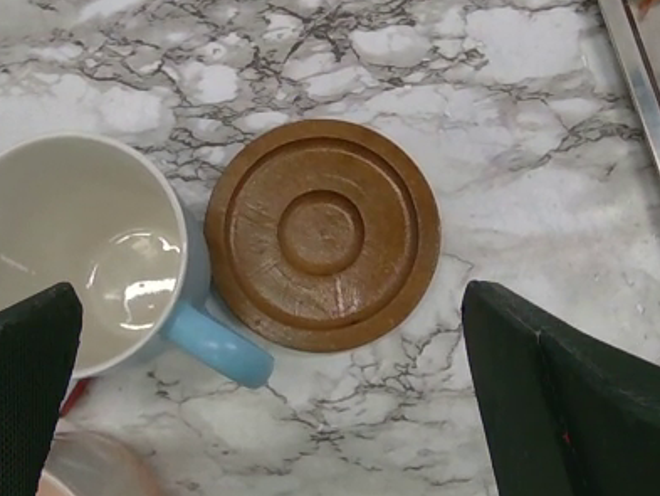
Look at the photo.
the point at [266, 182] distance to camera = 31.1 cm
lens-to-point at [387, 47] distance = 33.1 cm
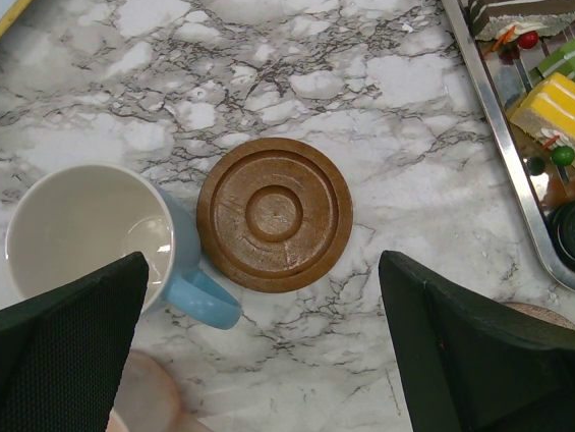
the point at [537, 277] distance to camera = 28.1 cm
lens-to-point at [552, 272] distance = 27.1 cm
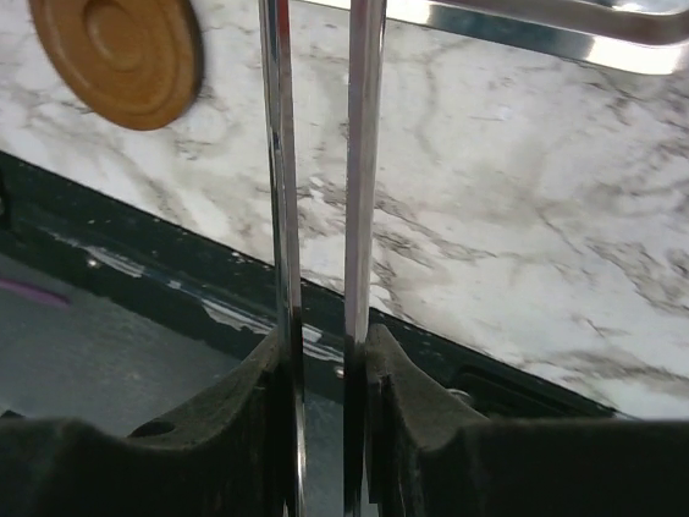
the point at [335, 341] distance to camera = 38.8 cm
lens-to-point at [249, 77] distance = 27.6 cm
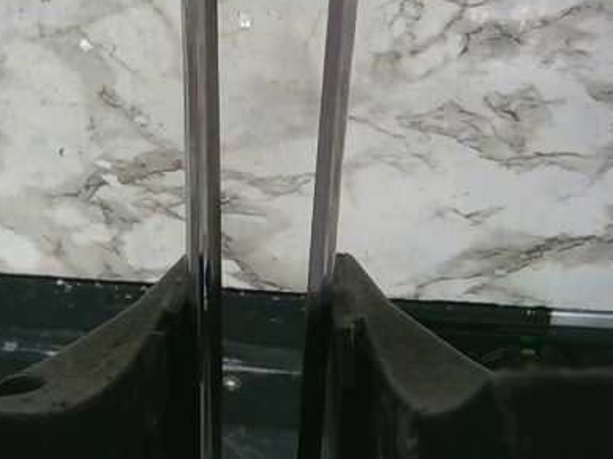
the point at [378, 215] distance to camera = 33.5 cm
lens-to-point at [604, 29] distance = 26.5 cm
